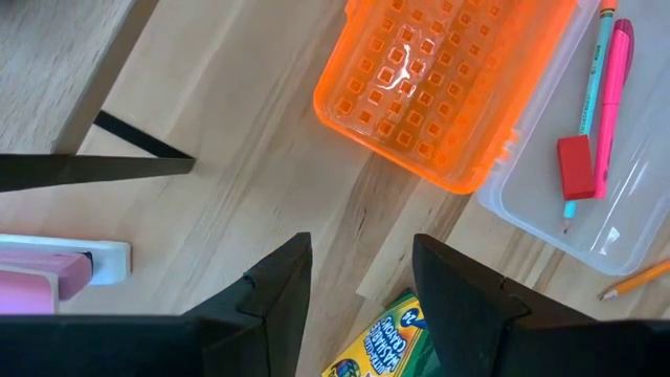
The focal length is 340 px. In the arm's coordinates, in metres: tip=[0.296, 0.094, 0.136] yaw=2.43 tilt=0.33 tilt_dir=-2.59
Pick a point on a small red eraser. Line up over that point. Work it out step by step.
Small red eraser: pixel (575, 167)
Where the gripper would land: (330, 208)
Offset right in the picture ≈ 0.193 m
Offset up in the picture ≈ 0.032 m
Picture right, in the arm's axes = (cos(yaw), sin(yaw)) = (cos(2.43), sin(2.43)) = (-0.757, 0.653)
Picture up, in the arm's axes = (-sin(yaw), cos(yaw)) = (-0.653, -0.757)
Move = offset right · picture right + offset up · picture up = 0.193 · (-0.757, 0.653) + 0.032 · (-0.653, -0.757) = (-0.167, 0.102) m
New position = tip + move = (0.296, 0.094) + (-0.167, 0.102) = (0.129, 0.196) m
Distance to move = √((-0.167)² + 0.102²) = 0.196 m
Already lined up (within 0.02 m)? 0.196 ≥ 0.02, so no
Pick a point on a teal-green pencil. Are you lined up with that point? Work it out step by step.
Teal-green pencil: pixel (588, 100)
Where the gripper would land: (330, 208)
Offset right in the picture ≈ 0.208 m
Offset up in the picture ≈ 0.085 m
Picture right, in the arm's axes = (cos(yaw), sin(yaw)) = (cos(2.43), sin(2.43)) = (-0.757, 0.653)
Picture up, in the arm's axes = (-sin(yaw), cos(yaw)) = (-0.653, -0.757)
Move = offset right · picture right + offset up · picture up = 0.208 · (-0.757, 0.653) + 0.085 · (-0.653, -0.757) = (-0.213, 0.071) m
New position = tip + move = (0.296, 0.094) + (-0.213, 0.071) = (0.083, 0.165) m
Distance to move = √((-0.213)² + 0.071²) = 0.225 m
Lined up (within 0.02 m)? 0.225 ≥ 0.02, so no
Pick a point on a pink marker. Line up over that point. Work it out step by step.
Pink marker: pixel (612, 93)
Where the gripper would land: (330, 208)
Offset right in the picture ≈ 0.221 m
Offset up in the picture ≈ 0.089 m
Picture right, in the arm's axes = (cos(yaw), sin(yaw)) = (cos(2.43), sin(2.43)) = (-0.757, 0.653)
Picture up, in the arm's axes = (-sin(yaw), cos(yaw)) = (-0.653, -0.757)
Move = offset right · picture right + offset up · picture up = 0.221 · (-0.757, 0.653) + 0.089 · (-0.653, -0.757) = (-0.225, 0.077) m
New position = tip + move = (0.296, 0.094) + (-0.225, 0.077) = (0.071, 0.171) m
Distance to move = √((-0.225)² + 0.077²) = 0.238 m
Already lined up (within 0.02 m)? 0.238 ≥ 0.02, so no
